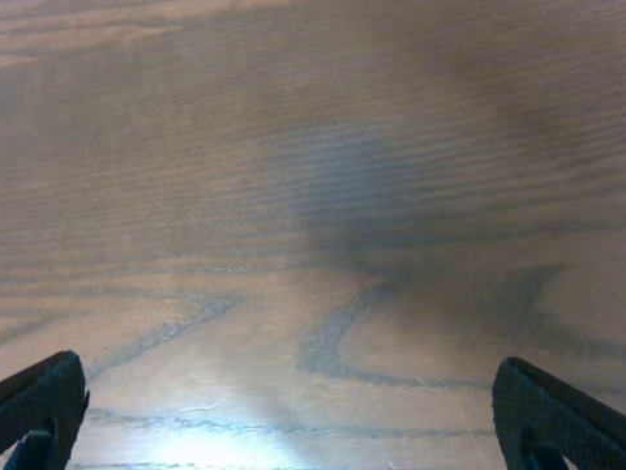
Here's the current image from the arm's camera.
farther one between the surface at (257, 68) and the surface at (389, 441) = surface at (257, 68)
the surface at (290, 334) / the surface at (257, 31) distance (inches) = 7.3
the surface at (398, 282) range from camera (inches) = 8.5
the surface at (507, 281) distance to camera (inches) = 8.3
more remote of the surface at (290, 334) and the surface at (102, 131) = surface at (102, 131)
